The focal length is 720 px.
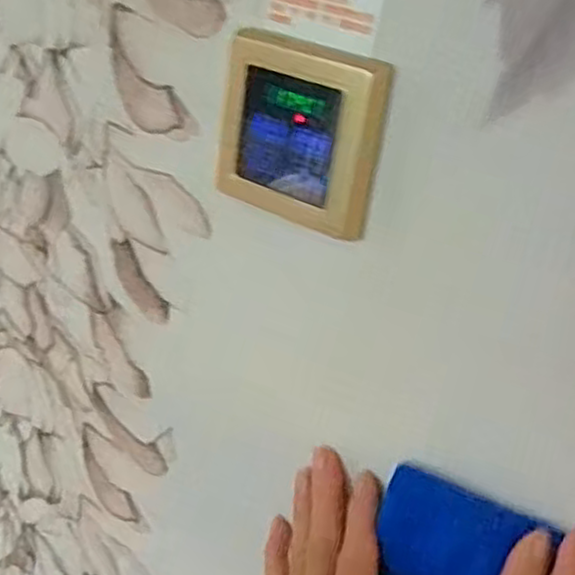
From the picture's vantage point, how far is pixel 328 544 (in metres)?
0.388

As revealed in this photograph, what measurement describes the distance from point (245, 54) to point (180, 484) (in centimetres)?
30.0

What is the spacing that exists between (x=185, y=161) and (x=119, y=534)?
307mm

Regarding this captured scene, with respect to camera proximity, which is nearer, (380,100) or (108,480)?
(380,100)

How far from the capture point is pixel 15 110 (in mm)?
483

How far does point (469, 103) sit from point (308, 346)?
0.172m

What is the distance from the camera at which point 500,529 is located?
0.343 metres

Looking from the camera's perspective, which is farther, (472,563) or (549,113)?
(472,563)

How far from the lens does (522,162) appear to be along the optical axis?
0.966 feet

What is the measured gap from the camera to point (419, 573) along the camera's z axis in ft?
1.192

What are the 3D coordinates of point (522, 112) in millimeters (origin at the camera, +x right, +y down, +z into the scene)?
(96, -72, 289)

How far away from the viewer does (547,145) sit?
0.287 meters

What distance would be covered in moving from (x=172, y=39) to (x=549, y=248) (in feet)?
0.740

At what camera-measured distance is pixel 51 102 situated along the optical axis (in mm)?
461

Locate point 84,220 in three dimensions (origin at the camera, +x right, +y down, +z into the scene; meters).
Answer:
(-0.133, -0.044, 0.474)

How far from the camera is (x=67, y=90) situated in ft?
1.472

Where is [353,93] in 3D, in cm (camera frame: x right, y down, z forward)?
(2.9, -8.6, 31.3)

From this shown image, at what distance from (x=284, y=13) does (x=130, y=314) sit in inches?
8.96

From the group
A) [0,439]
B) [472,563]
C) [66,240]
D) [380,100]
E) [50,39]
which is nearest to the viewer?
[380,100]

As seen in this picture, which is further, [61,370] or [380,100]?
[61,370]

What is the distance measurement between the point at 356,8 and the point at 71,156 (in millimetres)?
228

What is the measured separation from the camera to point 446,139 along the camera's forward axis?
1.017ft

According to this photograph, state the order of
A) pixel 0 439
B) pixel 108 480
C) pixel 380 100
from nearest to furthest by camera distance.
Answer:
pixel 380 100
pixel 108 480
pixel 0 439
